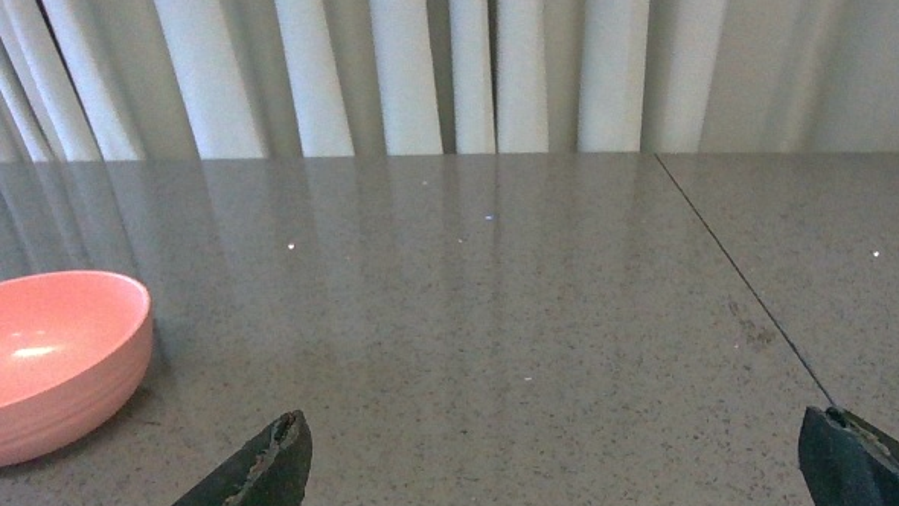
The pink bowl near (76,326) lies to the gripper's left.
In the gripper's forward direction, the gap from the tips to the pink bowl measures 23.4 cm.
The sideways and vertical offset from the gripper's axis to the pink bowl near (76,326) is 26.4 cm to the left and 13.8 cm down.
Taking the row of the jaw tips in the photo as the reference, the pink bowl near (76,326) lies above it.
